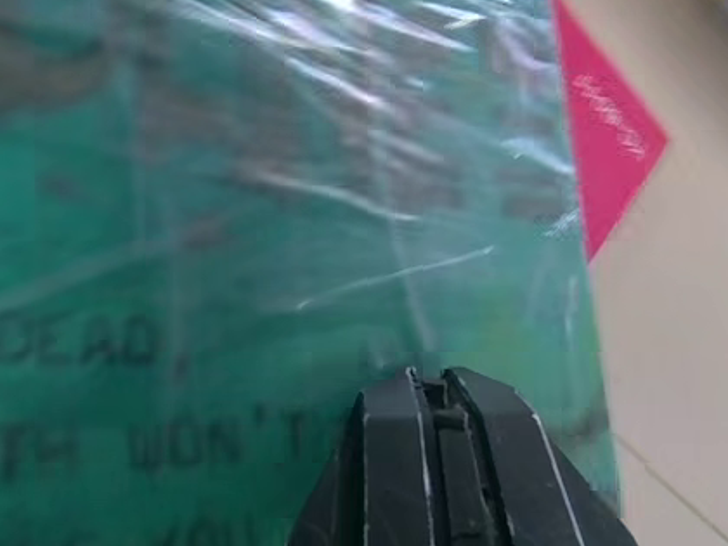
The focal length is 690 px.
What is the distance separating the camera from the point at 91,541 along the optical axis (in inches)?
3.05

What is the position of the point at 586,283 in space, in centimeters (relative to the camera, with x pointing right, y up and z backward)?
(4.4, -0.2, -13.4)

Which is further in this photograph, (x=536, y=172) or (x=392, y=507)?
(x=536, y=172)

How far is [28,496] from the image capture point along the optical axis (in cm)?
7.6

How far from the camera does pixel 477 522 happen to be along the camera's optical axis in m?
0.063

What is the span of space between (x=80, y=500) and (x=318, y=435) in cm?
3.2

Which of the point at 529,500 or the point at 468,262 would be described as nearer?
the point at 529,500

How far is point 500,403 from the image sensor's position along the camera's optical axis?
3.07 inches

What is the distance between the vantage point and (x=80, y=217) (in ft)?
0.292

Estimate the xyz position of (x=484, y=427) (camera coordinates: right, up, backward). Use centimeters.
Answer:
(1.3, -1.7, -7.3)

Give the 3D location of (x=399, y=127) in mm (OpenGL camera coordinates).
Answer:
(6, 25, -122)

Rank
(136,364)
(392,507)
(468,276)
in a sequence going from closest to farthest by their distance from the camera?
1. (392,507)
2. (136,364)
3. (468,276)

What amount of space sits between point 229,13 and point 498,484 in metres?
0.084

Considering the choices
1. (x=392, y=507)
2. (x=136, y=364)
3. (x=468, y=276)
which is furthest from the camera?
(x=468, y=276)

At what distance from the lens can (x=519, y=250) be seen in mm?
127

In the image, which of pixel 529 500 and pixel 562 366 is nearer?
pixel 529 500

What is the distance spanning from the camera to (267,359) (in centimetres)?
9.6

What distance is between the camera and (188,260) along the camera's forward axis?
0.094 meters

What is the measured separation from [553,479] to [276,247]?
0.176 feet

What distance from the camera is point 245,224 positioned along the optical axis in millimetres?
101

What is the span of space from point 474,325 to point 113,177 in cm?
6.2

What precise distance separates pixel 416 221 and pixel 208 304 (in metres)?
0.041

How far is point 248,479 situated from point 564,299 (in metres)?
0.071
